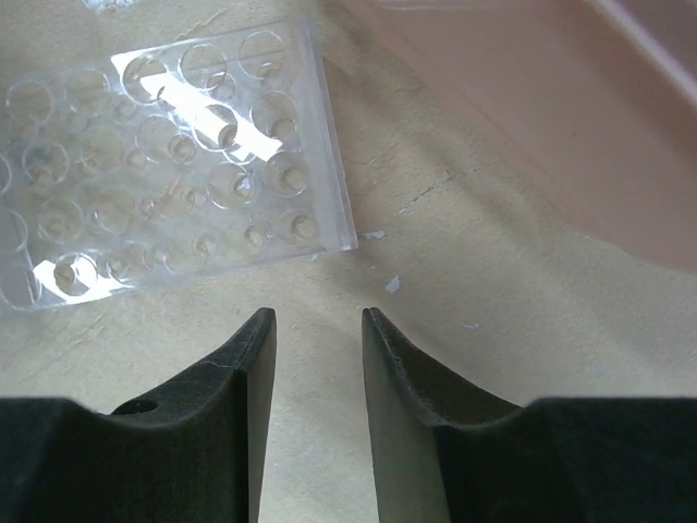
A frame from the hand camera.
I need the actual distance from pixel (315, 196) to the tray at (147, 163), not the on-screen one.
A: 6.7 centimetres B: 14.2 centimetres
A
Using depth, how far is pixel (147, 374) from pixel (37, 105)?
A: 20.6 centimetres B: 11.4 centimetres C: 37.1 centimetres
B
Looking at this photo, what's the depth of the tray at (147, 163)?
A: 9.7 centimetres B: 18.1 centimetres
B
